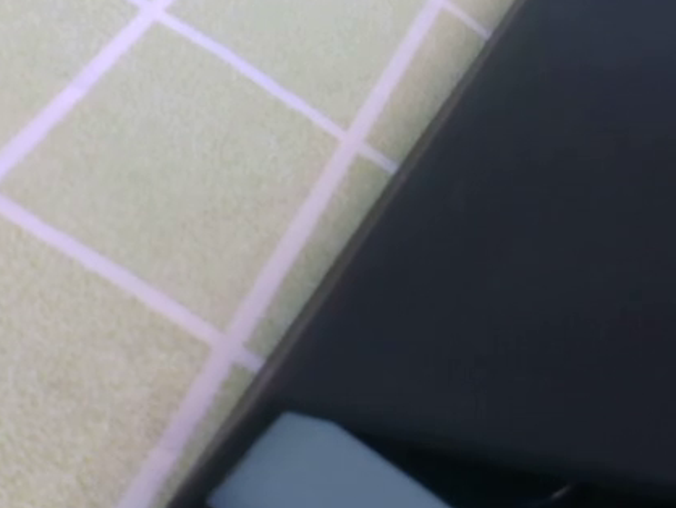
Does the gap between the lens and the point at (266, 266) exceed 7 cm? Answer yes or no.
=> yes
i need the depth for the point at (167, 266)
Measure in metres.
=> 0.14 m
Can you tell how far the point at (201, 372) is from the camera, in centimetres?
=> 13 cm
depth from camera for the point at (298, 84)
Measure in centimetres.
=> 17 cm
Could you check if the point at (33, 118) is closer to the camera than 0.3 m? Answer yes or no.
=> yes
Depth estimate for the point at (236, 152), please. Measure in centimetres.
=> 15 cm
